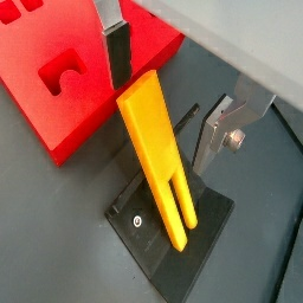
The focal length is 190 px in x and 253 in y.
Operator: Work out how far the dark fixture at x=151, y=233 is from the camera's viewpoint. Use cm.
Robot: It's 21.9 cm away.
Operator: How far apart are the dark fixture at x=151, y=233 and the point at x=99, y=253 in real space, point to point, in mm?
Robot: It's about 61 mm.
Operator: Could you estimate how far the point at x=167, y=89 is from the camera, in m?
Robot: About 0.281 m.
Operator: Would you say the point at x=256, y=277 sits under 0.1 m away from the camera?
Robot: No
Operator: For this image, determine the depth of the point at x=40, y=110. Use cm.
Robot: Roughly 16.8 cm.
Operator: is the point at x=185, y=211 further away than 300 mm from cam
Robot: No
